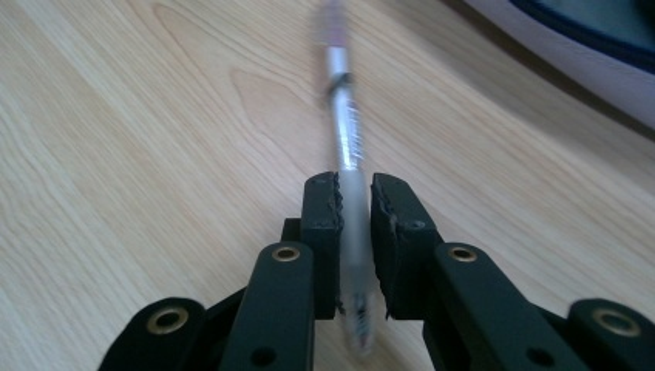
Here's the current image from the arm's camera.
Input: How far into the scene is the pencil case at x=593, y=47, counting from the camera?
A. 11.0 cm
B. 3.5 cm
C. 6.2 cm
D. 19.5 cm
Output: A. 11.0 cm
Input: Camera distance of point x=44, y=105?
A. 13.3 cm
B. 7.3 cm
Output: A. 13.3 cm
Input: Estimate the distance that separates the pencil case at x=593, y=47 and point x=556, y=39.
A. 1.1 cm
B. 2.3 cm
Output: A. 1.1 cm
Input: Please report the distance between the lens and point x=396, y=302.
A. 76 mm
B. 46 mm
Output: A. 76 mm
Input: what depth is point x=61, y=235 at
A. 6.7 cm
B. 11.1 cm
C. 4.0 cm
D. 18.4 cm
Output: B. 11.1 cm
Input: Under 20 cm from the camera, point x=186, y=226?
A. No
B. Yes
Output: B. Yes
